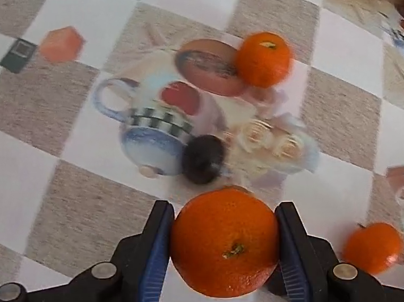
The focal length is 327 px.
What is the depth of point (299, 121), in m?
0.211
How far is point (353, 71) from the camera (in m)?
0.235
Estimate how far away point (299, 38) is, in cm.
23.3
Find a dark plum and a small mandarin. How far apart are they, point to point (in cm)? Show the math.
Dark plum: at (205, 158), depth ≈ 16.7 cm
Small mandarin: at (372, 247), depth ≈ 16.3 cm
Offset in the image plane ≈ 10.8 cm
Depth offset = 16.7 - 16.3 = 0.4 cm
Total distance = √(offset in the image plane² + depth offset²) = √(10.8² + 0.4²) = 10.8 cm
